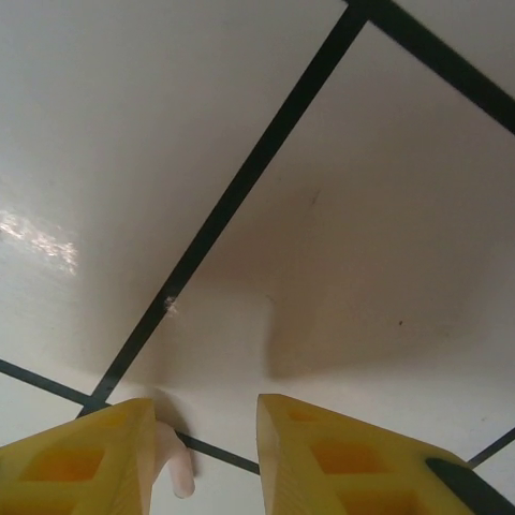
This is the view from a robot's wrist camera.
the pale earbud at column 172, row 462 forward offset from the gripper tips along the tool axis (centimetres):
0.7
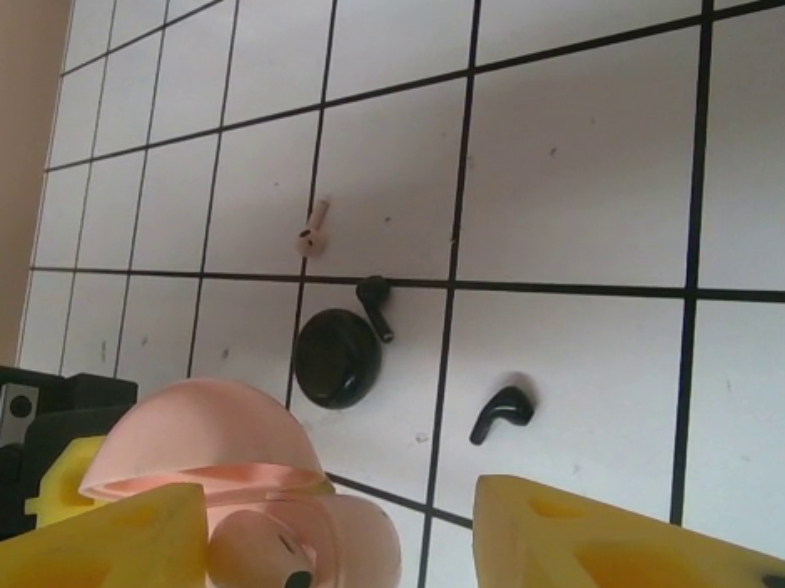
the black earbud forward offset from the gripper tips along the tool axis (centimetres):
14.2
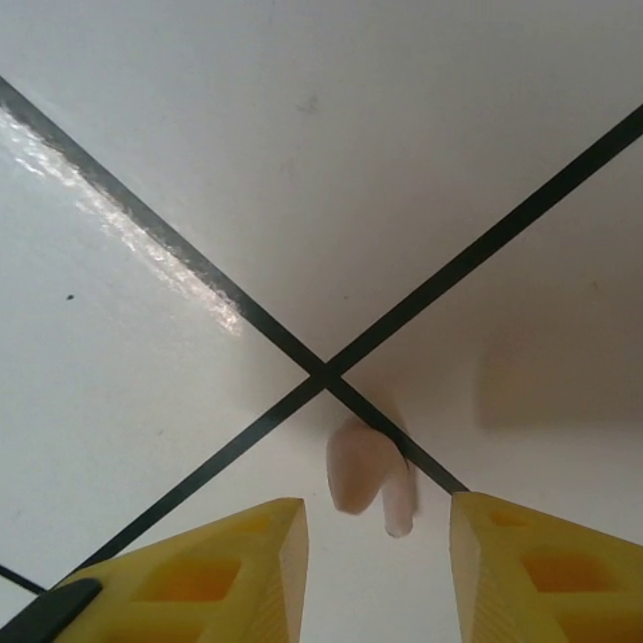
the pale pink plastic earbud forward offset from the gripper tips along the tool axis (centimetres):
1.1
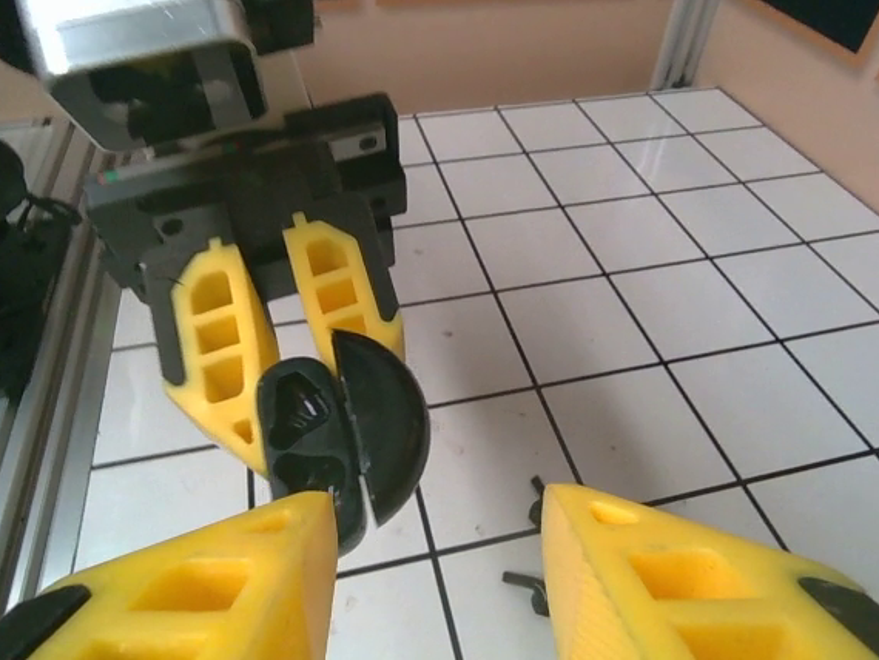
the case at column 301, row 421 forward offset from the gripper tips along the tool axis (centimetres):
5.0
